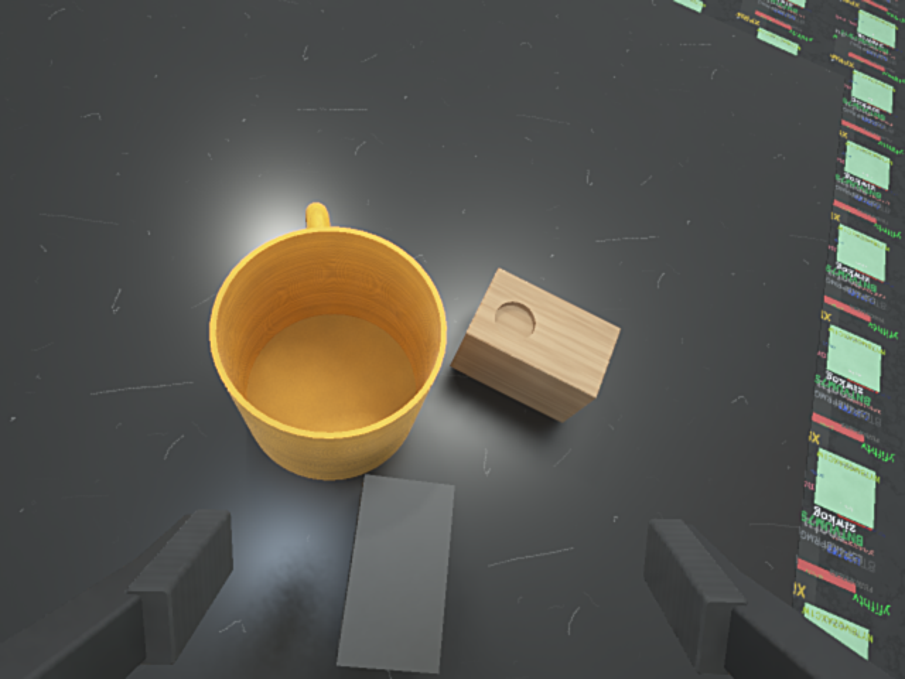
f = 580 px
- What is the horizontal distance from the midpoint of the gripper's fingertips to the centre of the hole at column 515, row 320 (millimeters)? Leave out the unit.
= 123
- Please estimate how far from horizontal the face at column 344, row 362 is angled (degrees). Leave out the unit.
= 0
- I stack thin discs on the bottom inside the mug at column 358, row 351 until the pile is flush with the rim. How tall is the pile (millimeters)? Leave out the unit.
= 78
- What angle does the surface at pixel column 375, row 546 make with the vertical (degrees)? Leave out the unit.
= 90
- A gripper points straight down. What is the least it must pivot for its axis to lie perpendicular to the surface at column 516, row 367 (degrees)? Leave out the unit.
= 89
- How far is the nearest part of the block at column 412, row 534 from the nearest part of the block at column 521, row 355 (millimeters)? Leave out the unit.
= 69
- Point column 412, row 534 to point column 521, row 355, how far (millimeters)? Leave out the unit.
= 97
